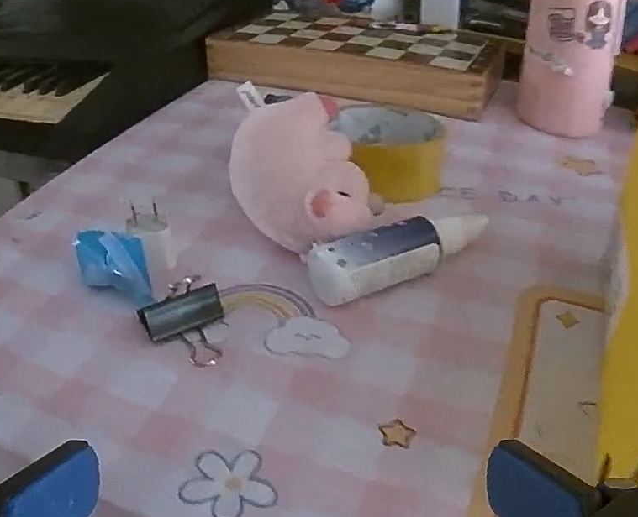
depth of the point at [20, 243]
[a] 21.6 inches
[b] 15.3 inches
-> b
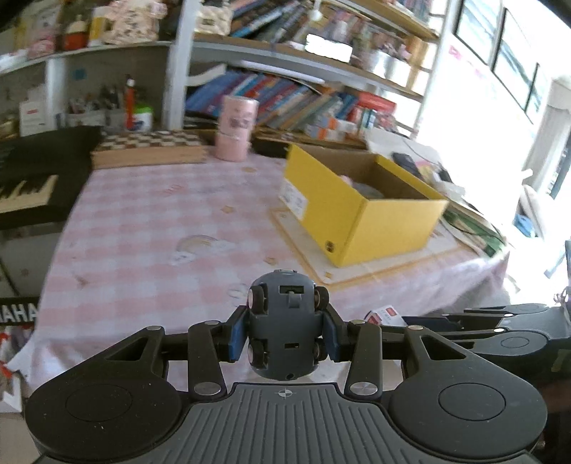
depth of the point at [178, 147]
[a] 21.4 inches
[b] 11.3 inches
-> a
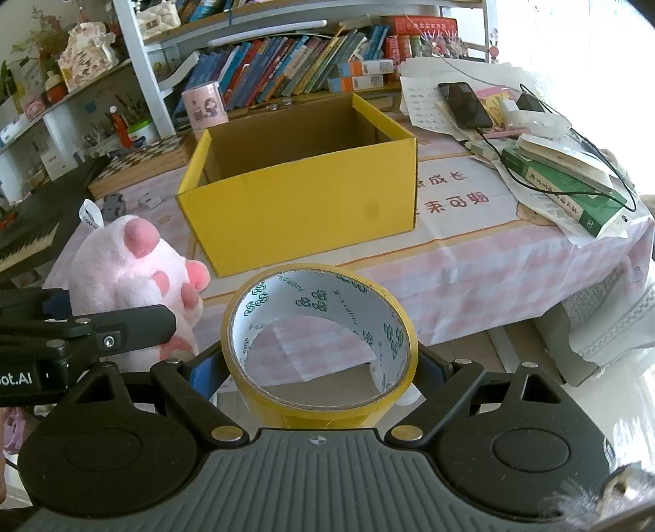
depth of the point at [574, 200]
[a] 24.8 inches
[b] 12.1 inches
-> b
